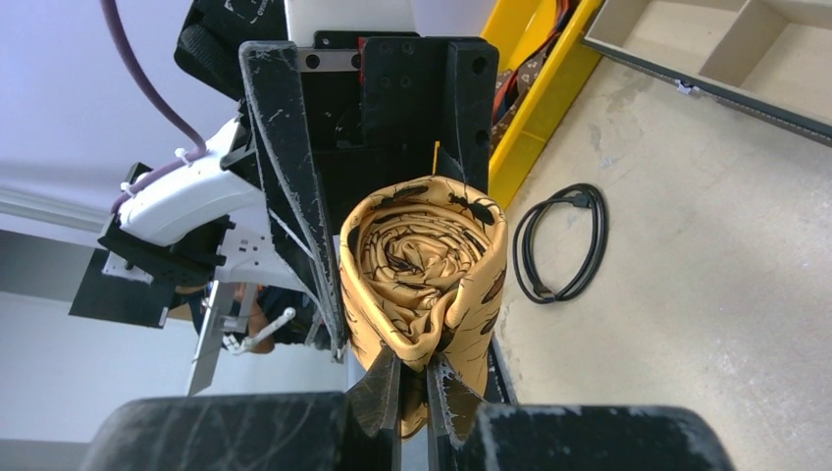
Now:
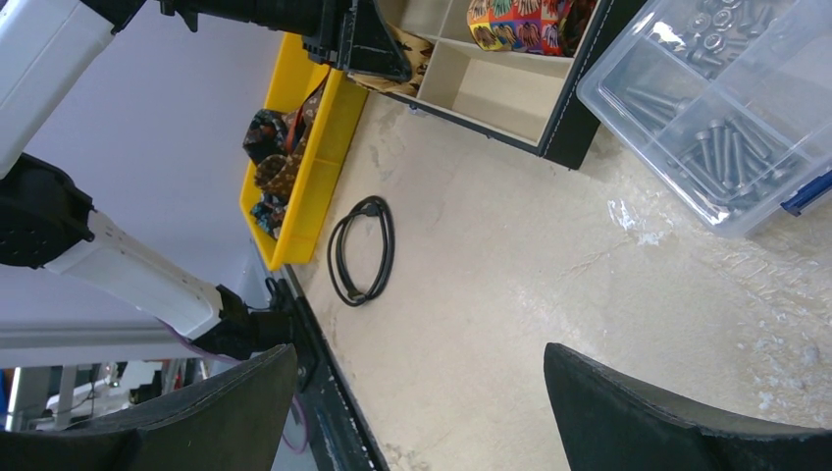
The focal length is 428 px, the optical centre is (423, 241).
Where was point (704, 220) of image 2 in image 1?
out of view
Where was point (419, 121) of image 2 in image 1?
[676, 102]
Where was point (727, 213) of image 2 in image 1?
out of view
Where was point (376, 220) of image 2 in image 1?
[585, 212]
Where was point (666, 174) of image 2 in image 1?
out of view
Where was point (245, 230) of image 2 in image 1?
hidden
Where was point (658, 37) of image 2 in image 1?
out of view
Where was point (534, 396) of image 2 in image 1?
out of view
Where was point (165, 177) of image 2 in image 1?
hidden
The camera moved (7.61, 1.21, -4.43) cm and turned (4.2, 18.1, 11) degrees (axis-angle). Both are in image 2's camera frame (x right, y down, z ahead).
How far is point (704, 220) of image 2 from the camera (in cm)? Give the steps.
In image 1: out of view, so can't triangulate
Depth ≈ 22.0 cm
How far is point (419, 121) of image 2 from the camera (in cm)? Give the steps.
In image 1: (676, 102)
Lens distortion: small
With the camera's turn undone = (676, 102) rotated by (-4.2, -18.1, -11) degrees = (492, 122)
Shift in x = 492 − 419 = 73 px
Pixels from centre = 492 − 423 = 69 px
Depth = (focal length × move right − pixels from centre × move ahead) ÷ shift = (428 × 7.61 − 69 × (-4.43)) ÷ 73 = (3257.08 − (-305.67)) ÷ 73 = 3562.75 ÷ 73 = 48.8 cm
